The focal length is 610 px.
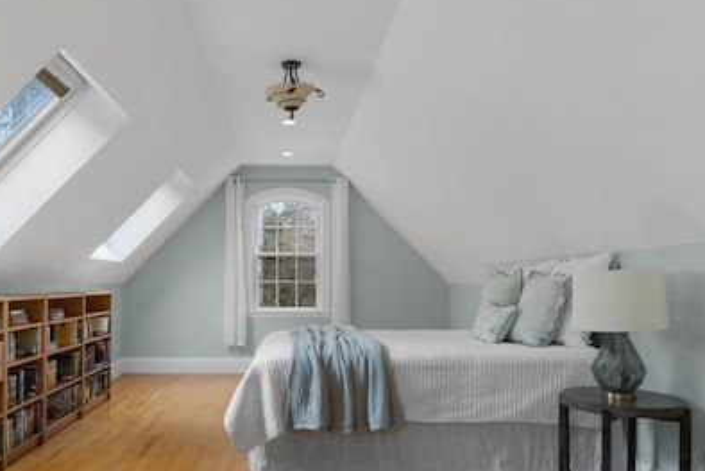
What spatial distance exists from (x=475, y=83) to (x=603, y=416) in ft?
5.36

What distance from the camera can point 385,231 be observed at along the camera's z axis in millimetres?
7032

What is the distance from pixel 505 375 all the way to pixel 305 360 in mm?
999

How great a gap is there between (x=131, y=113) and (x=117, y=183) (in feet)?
2.69

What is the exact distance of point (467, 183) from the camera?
4225 mm

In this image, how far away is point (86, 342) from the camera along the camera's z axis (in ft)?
15.6

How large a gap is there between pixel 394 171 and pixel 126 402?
120 inches

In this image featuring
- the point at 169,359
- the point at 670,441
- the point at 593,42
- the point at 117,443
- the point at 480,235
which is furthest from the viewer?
the point at 169,359

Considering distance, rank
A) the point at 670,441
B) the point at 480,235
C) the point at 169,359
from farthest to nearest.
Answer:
the point at 169,359 > the point at 480,235 > the point at 670,441

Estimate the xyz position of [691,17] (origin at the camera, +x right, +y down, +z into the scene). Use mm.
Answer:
(952, -612, 1895)

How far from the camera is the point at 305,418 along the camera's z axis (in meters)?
2.92

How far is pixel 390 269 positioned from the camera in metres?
7.00

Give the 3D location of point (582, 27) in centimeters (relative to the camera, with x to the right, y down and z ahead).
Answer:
(78, -71, 227)

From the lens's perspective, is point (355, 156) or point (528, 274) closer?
point (528, 274)

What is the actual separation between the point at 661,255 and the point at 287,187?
448 cm

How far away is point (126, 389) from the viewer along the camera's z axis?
223 inches

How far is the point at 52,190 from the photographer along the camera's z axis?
340 centimetres

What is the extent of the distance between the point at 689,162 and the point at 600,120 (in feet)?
1.23

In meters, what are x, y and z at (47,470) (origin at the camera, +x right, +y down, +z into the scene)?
(-1.75, 1.35, 3.27)

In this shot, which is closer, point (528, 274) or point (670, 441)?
point (670, 441)

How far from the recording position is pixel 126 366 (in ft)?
21.4

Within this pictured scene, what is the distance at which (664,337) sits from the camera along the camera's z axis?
2991 mm

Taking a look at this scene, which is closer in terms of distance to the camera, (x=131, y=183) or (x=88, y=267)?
(x=131, y=183)
